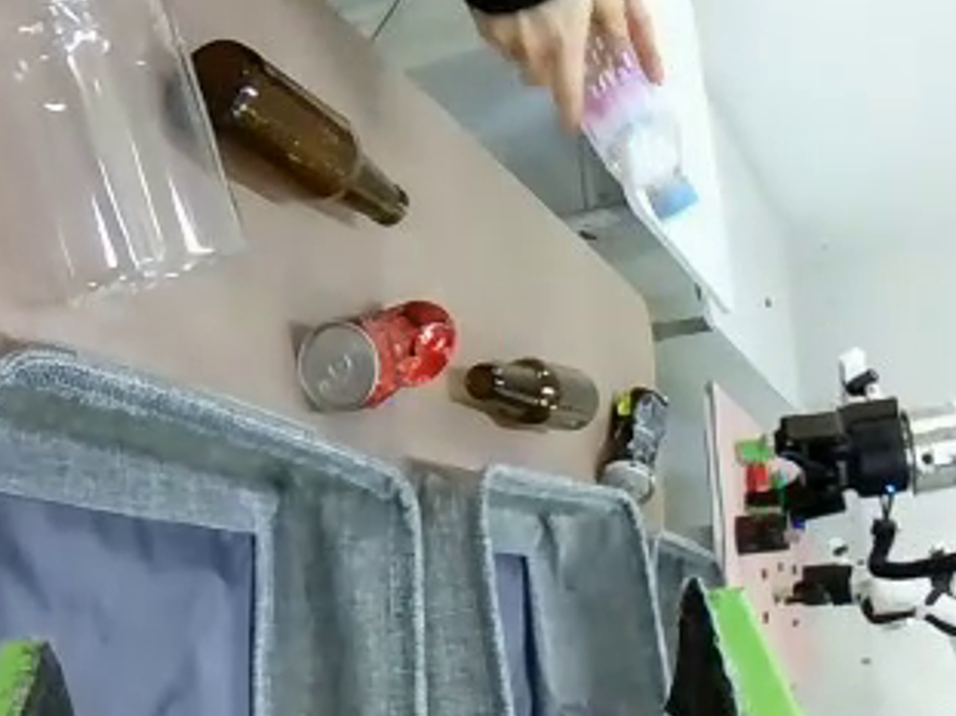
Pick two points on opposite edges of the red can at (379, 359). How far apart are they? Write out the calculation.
True size ≈ 4.8 cm
Edge pixels: (368, 316), (389, 399)
Apparent size = sqrt((389 - 368)^2 + (399 - 316)^2) = 86 px
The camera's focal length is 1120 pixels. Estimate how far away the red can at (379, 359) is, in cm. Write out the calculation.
Depth = focal length * true size / apparent size = 1120 * 4.8 / 86 = 62.5 cm
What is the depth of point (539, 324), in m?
0.977
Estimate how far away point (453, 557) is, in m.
0.603
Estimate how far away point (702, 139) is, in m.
1.845
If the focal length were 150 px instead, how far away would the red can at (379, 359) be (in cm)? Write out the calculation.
Depth = focal length * true size / apparent size = 150 * 4.8 / 86 = 8.4 cm
